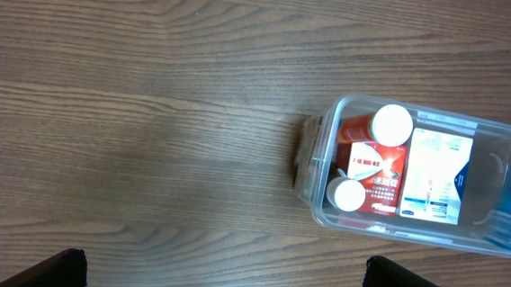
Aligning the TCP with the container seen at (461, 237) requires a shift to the right.
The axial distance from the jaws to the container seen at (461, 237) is 7.5 in.
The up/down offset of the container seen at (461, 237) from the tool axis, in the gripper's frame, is 5.9 in down.
